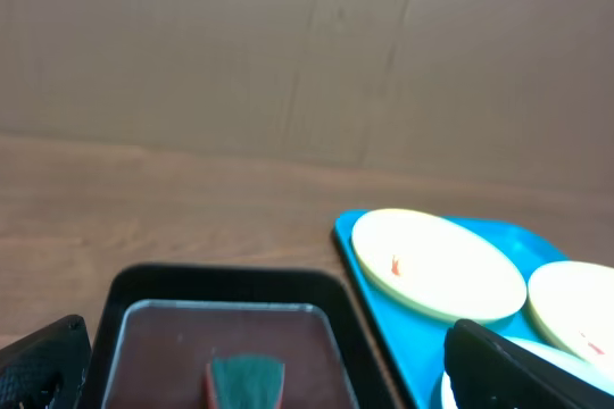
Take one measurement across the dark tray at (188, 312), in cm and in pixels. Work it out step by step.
Actual size ≈ 19.5 cm
Edges: (97, 336), (364, 336)
Apparent size = 364 - 97 = 267 px
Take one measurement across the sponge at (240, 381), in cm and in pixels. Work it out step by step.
Actual size ≈ 5.1 cm
Edges: (205, 381), (283, 381)
Apparent size = 283 - 205 = 78 px
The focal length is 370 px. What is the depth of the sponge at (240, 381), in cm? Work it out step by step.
Distance from the camera = focal length · actual size / apparent size = 370 · 5.1 / 78 = 24.2 cm
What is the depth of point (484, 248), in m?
0.447
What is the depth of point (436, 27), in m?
0.558
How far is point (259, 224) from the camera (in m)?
0.451
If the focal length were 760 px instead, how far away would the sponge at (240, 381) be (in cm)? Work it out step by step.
Distance from the camera = focal length · actual size / apparent size = 760 · 5.1 / 78 = 49.7 cm
